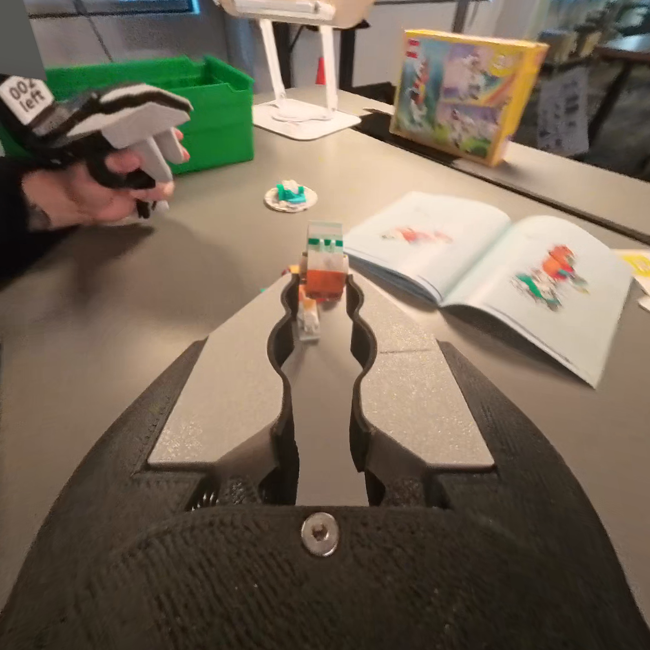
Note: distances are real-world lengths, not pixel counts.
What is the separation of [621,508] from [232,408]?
22.2 cm

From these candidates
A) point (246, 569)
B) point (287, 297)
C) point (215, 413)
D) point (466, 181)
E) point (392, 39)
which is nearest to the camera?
point (246, 569)

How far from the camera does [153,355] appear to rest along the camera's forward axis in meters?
0.242

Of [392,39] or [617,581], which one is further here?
[392,39]

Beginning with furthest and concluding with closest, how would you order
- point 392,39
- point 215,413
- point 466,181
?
point 392,39 → point 466,181 → point 215,413

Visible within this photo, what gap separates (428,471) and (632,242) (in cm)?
43.6

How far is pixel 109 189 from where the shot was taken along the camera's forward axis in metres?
0.297

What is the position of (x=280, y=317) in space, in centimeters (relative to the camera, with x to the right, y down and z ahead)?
(-1.5, -0.3, 10.5)

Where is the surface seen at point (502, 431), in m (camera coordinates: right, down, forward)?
(0.037, 0.022, 0.071)

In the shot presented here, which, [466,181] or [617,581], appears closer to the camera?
[617,581]

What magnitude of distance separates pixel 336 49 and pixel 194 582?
3.437 metres

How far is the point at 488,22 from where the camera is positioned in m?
3.887

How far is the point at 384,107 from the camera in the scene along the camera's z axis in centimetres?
68.2

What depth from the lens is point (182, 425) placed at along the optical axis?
0.072 meters

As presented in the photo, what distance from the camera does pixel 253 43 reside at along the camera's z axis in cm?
224.0

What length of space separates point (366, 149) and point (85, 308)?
45.6 centimetres

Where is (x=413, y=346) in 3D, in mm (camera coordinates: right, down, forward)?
(25, 6, 94)

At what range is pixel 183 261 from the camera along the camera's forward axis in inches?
12.45

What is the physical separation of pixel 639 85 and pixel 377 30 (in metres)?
3.255

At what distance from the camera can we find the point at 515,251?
299mm

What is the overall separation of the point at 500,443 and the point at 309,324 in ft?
0.608

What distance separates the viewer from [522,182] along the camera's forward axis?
0.444 m

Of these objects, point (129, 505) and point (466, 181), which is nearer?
point (129, 505)
